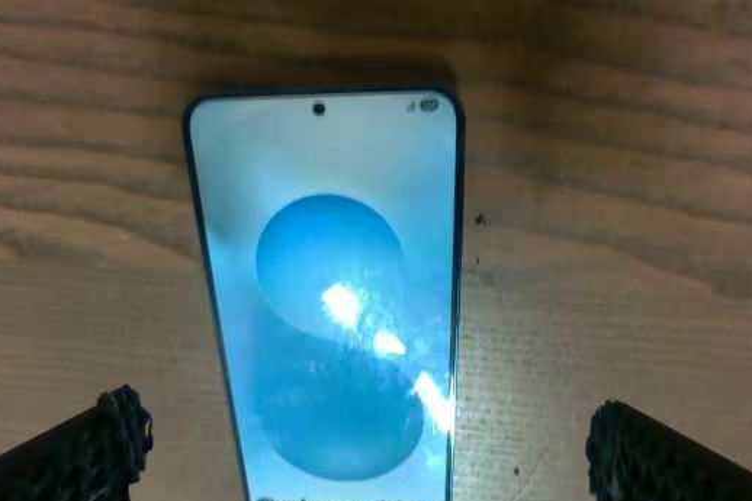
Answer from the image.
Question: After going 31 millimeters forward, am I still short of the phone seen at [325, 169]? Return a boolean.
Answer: true

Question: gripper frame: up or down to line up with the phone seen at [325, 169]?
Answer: up

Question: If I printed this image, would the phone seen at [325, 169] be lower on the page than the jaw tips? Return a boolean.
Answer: false

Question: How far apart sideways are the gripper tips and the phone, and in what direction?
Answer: 10 millimeters to the left

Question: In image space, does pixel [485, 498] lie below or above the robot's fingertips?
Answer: below

